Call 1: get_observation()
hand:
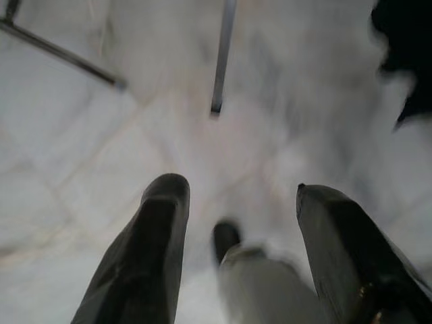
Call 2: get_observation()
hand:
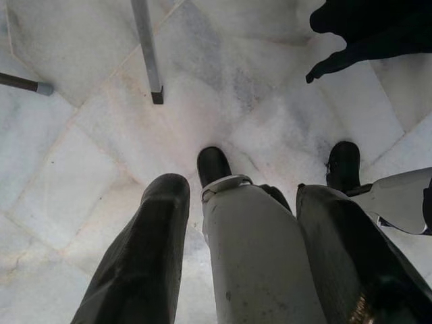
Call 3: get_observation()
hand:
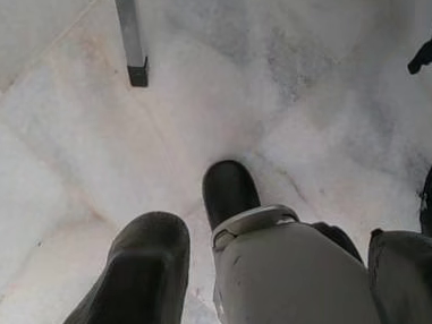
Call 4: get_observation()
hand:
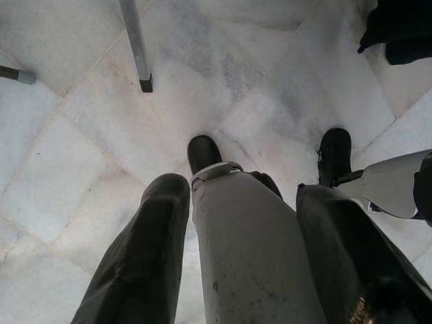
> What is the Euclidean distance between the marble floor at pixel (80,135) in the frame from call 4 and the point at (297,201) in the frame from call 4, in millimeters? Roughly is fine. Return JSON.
{"answer_mm": 598}
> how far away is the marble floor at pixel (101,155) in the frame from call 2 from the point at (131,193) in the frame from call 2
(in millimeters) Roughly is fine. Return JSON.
{"answer_mm": 111}
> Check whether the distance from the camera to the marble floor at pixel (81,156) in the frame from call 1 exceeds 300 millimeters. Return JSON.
{"answer": true}
